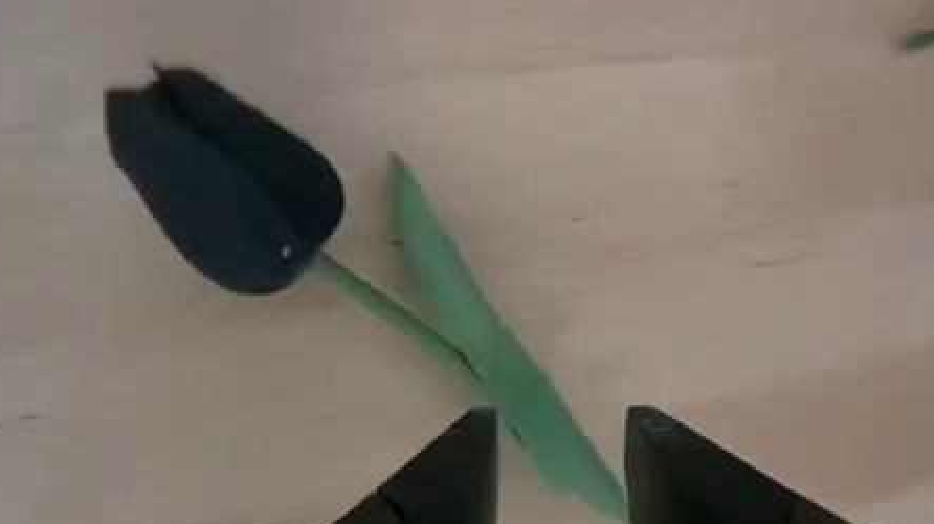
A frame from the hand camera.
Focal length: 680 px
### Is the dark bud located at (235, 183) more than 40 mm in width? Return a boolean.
false

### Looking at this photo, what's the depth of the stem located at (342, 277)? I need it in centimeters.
Roughly 15.9 cm from the viewpoint.

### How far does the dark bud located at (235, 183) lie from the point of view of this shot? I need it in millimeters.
I'd say 121 mm.

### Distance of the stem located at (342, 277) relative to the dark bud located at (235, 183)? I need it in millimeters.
Roughly 42 mm in a straight line.

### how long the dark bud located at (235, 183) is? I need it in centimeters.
I'd say 4.6 cm.

